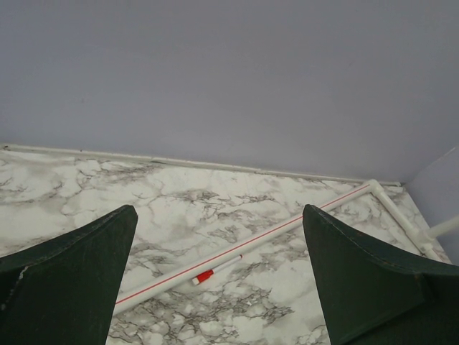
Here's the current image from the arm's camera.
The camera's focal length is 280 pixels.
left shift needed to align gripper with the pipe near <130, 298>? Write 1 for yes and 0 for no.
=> 1
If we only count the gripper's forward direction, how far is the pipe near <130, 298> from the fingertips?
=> The pipe near <130, 298>: 4.8 cm.
